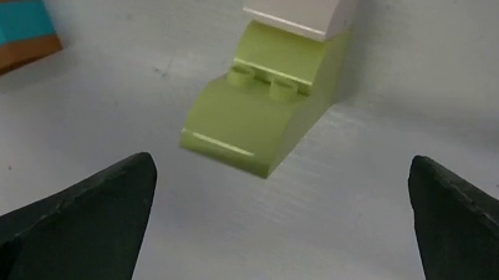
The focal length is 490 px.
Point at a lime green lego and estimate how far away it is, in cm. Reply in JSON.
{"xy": [250, 116], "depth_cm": 15.6}
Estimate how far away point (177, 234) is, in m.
0.268
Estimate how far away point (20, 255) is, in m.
0.080
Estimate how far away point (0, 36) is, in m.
0.229
